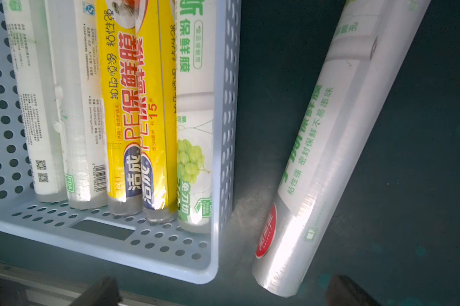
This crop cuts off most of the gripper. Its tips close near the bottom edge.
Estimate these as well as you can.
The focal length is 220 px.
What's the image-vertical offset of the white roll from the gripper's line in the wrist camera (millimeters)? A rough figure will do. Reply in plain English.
That's 41 millimeters up, gripper frame.
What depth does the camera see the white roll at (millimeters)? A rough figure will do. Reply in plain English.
I'd say 158 millimeters.
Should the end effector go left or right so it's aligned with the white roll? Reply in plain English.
Confirmed: right.
